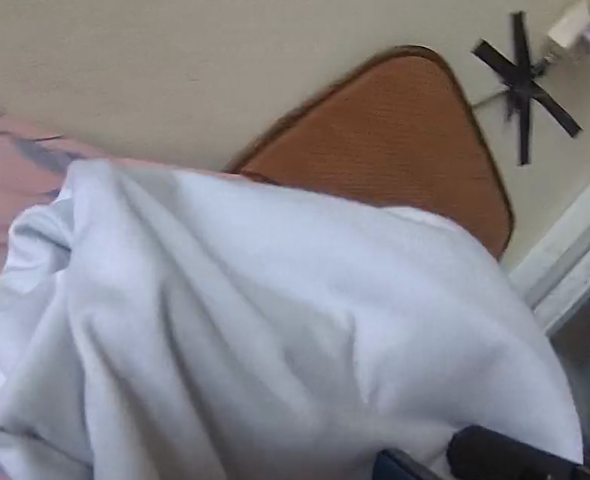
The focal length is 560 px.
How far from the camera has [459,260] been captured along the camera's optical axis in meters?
0.158

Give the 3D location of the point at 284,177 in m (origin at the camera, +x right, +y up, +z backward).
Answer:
(-0.009, 0.056, -0.509)

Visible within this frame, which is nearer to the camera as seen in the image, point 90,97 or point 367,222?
point 367,222

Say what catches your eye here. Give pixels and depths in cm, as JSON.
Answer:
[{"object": "pale blue garment", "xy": [252, 339], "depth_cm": 12.7}, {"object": "brown cushion", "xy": [388, 144], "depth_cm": 52.8}]

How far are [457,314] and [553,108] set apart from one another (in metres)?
0.563

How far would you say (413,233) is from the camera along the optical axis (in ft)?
0.522

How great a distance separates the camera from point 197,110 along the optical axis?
1.472 feet

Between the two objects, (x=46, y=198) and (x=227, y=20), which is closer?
(x=46, y=198)

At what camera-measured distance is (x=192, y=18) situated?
397mm

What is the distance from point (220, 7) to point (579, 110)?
0.467 meters

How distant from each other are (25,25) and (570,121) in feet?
1.971

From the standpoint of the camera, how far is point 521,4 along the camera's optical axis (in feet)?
1.627

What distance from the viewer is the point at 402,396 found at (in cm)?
13.7

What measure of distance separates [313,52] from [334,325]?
362 mm

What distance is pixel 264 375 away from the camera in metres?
0.125

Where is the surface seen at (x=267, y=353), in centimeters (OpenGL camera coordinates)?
(-0.6, -2.6, -12.6)

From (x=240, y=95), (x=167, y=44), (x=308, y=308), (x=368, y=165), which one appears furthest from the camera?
(x=368, y=165)

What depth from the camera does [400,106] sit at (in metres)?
0.507
